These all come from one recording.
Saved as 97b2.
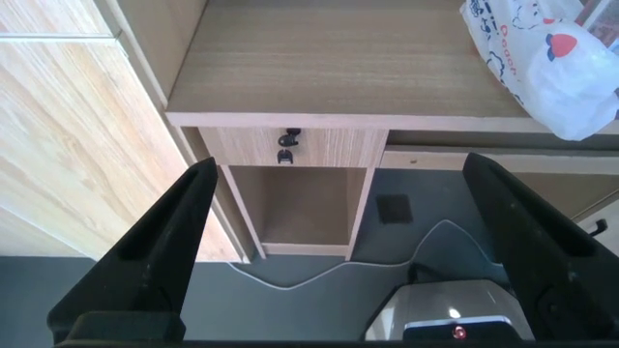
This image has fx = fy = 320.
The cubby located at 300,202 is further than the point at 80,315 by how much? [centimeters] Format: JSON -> {"result_cm": 91.5}
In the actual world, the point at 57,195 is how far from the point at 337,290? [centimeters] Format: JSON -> {"result_cm": 72.6}
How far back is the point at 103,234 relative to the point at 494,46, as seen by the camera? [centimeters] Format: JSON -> {"result_cm": 36.2}
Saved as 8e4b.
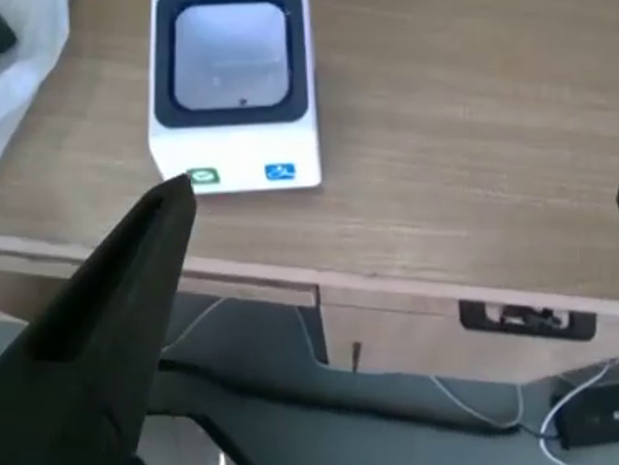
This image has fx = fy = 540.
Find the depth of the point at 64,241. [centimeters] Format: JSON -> {"result_cm": 34.4}
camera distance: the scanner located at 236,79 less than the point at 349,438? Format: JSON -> {"result": true}
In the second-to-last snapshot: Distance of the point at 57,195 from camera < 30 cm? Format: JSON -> {"result": false}
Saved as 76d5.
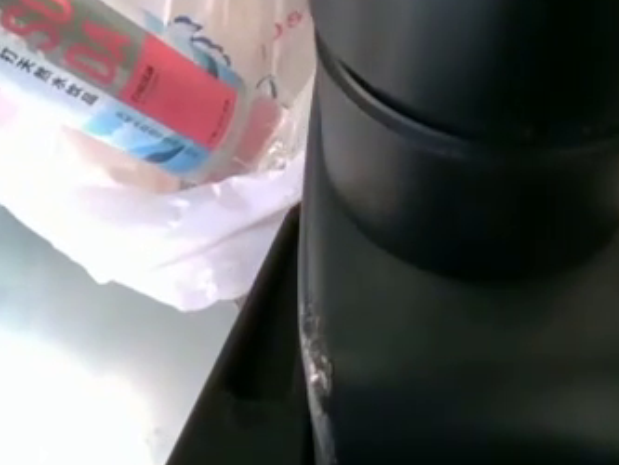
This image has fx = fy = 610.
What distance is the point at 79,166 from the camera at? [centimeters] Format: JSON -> {"result_cm": 31.6}
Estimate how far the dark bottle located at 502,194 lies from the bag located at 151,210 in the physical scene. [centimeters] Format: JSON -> {"result_cm": 23.3}
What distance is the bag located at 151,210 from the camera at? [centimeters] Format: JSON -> {"result_cm": 27.3}
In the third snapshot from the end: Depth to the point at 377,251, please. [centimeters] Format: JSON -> {"result_cm": 100.4}
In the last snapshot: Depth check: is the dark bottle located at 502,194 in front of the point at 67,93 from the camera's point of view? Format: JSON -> {"result": true}
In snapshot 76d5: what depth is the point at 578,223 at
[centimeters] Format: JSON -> {"result_cm": 6.0}
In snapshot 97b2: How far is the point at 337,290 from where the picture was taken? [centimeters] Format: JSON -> {"result_cm": 94.4}
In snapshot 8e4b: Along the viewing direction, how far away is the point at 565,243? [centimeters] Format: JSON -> {"result_cm": 34.6}
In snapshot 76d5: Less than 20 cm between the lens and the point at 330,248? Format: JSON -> {"result": true}
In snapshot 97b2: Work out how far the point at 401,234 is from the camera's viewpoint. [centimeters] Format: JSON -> {"result_cm": 103.2}
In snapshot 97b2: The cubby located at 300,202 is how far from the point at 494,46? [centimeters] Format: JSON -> {"result_cm": 67.4}
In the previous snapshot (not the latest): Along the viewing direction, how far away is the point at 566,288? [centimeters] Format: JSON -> {"result_cm": 33.5}
